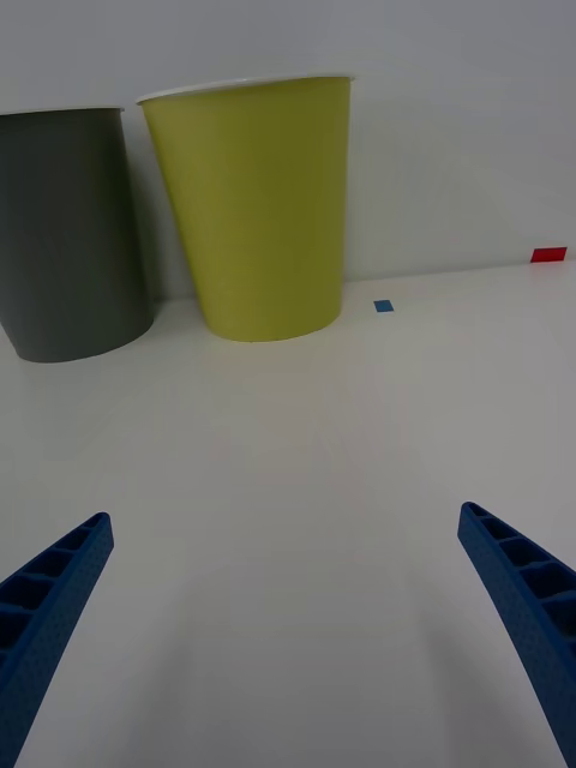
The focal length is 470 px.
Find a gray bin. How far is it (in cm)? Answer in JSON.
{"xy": [71, 265], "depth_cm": 45.8}
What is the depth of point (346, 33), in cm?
49.8
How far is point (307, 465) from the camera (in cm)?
30.9
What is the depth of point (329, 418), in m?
0.355
